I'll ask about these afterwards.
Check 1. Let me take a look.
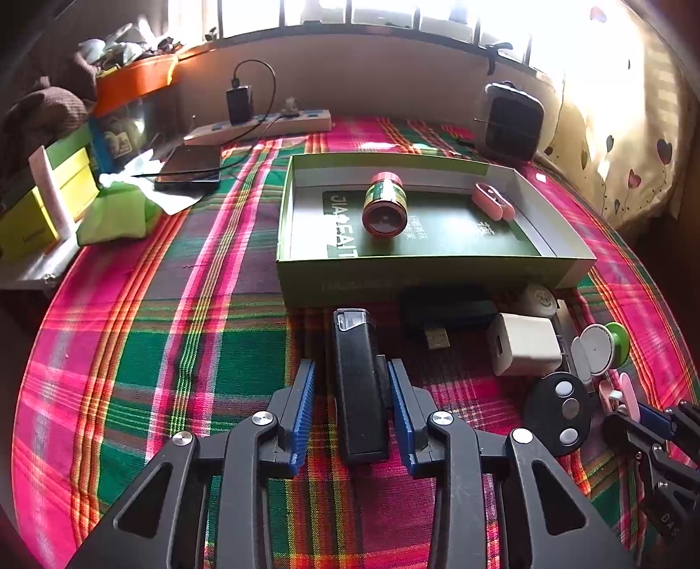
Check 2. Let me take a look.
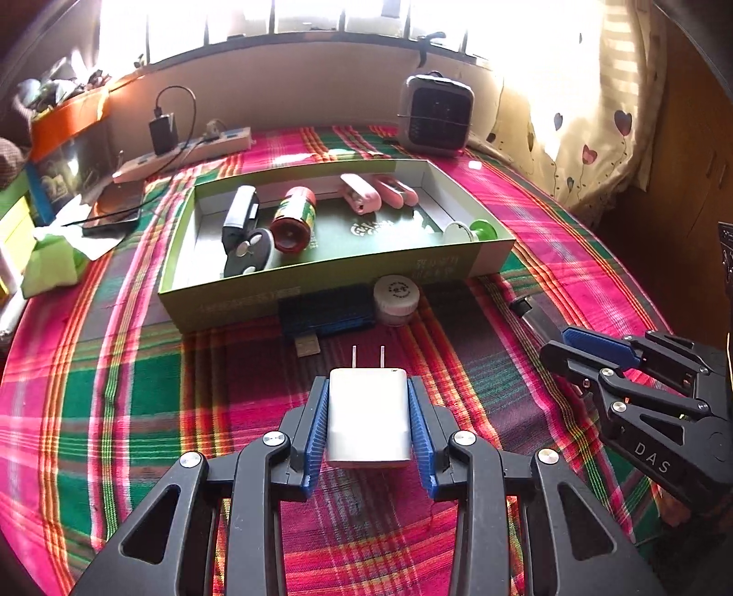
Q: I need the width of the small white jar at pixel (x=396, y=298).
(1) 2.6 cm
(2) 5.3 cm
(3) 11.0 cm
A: 1
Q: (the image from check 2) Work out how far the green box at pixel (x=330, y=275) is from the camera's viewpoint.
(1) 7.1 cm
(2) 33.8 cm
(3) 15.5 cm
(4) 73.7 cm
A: 3
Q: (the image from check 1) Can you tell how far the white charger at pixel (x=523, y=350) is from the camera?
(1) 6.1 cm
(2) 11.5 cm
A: 2
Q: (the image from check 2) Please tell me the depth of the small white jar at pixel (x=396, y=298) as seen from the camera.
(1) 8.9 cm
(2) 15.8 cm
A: 2
